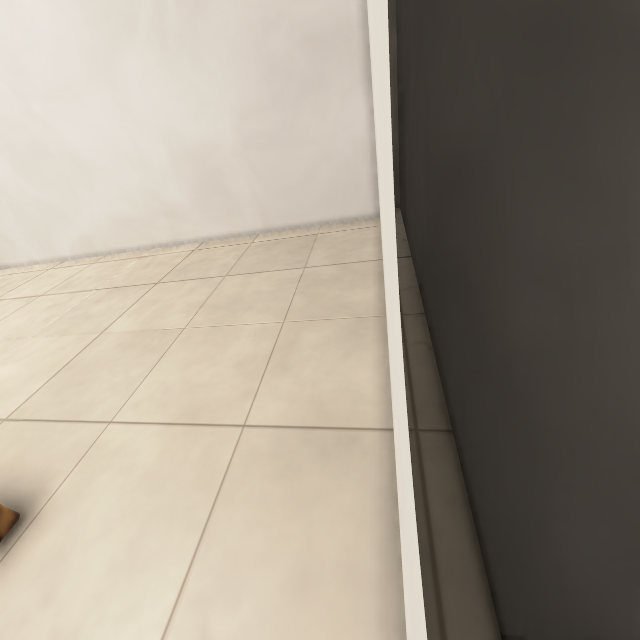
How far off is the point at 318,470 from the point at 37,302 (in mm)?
1630

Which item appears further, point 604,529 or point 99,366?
point 99,366

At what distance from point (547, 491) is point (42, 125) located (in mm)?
2137

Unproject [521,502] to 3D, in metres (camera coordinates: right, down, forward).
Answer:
(0.169, 0.153, 0.239)

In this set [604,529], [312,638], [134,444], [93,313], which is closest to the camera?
[604,529]

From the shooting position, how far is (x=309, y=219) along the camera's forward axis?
1450 mm

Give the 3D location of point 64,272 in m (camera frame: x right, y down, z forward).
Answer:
(-1.474, -0.274, 1.649)

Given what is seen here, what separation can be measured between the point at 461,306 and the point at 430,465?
264 mm

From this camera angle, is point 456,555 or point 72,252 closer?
point 456,555

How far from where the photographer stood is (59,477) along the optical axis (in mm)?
574

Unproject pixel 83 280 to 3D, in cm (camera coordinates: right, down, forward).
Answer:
(-122.4, -20.4, 147.9)

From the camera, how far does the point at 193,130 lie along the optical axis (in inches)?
50.17

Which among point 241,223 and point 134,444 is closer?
point 134,444

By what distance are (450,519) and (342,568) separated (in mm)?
163

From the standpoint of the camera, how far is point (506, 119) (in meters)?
0.224

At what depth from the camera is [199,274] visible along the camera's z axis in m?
1.256

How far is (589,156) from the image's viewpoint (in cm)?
13.9

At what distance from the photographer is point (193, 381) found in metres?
0.723

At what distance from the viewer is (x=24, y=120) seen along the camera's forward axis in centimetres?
134.9

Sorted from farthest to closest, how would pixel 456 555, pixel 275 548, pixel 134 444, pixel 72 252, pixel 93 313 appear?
pixel 72 252, pixel 93 313, pixel 134 444, pixel 275 548, pixel 456 555

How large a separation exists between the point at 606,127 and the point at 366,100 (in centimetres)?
126.4

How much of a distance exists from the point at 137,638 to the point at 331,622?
0.251 metres

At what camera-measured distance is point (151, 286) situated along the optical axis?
1.251 meters
